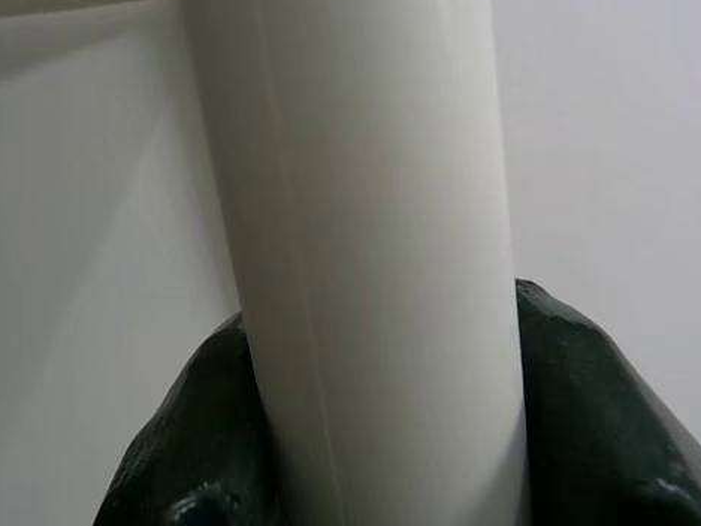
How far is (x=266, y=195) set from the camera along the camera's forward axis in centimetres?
6.2

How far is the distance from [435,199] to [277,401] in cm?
2.8

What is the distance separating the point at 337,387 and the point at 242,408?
0.035ft

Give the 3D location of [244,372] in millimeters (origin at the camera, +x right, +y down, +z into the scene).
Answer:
(-12, 13, 70)

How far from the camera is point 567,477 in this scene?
0.062 meters

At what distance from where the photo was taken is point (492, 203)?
64 mm

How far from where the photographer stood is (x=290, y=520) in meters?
0.071

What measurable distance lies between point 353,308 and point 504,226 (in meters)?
0.019

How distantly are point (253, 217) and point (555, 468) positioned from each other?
41 millimetres

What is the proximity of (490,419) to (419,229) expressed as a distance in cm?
2.2

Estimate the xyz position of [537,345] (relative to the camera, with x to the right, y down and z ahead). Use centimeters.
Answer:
(2.1, 0.9, 6.9)

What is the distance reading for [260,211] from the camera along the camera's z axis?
2.45 inches

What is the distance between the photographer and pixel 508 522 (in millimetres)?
67

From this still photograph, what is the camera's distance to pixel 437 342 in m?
0.061

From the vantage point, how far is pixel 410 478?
63mm

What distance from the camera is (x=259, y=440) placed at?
66mm

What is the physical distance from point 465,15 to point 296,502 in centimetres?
5.6

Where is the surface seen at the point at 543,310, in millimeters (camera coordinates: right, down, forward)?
(23, 6, 74)
